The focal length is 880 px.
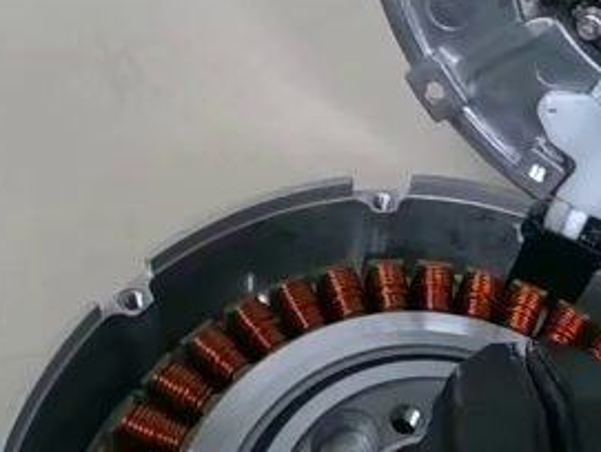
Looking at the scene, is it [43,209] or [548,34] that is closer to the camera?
[548,34]

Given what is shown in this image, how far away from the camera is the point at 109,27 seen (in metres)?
0.171

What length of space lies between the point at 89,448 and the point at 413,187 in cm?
5.2

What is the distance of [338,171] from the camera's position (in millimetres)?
155

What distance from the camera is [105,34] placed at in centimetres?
17.0

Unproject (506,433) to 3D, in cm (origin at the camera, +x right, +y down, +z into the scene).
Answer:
(1.7, 1.8, 7.2)

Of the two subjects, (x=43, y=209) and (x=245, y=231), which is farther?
(x=43, y=209)

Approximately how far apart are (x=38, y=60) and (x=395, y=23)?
7.8cm

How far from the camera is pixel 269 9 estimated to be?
6.99 inches

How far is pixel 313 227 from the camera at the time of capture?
11.7cm

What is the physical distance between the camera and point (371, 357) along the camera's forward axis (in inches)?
4.26

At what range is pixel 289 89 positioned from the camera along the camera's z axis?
0.166 metres

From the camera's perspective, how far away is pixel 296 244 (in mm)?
117

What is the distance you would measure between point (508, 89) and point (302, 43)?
0.068 m

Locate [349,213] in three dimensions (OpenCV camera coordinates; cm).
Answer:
(0.7, -0.2, 11.8)

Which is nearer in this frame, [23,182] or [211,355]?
[211,355]

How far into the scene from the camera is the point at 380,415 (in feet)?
0.335

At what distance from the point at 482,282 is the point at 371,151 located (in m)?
0.047

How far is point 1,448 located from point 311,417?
0.033 m

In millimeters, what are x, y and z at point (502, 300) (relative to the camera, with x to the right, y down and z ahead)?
(27, 10, 117)
